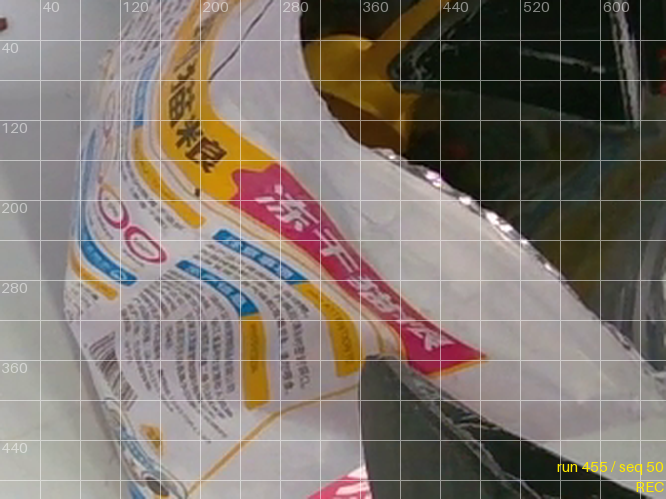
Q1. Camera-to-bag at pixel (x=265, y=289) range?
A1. That's 29.6 cm.

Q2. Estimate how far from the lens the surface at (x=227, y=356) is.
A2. Maybe 30.0 cm.

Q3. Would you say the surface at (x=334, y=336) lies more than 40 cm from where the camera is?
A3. no

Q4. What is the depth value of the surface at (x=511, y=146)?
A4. The depth is 42.0 cm.

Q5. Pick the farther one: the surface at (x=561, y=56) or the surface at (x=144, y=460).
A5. I'd go with the surface at (x=144, y=460).

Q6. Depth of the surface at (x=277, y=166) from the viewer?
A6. 23.1 cm, roughly.

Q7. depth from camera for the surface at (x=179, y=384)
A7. Maybe 30.9 cm.

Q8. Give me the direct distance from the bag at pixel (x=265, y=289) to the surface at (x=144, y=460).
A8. Roughly 11.6 cm.

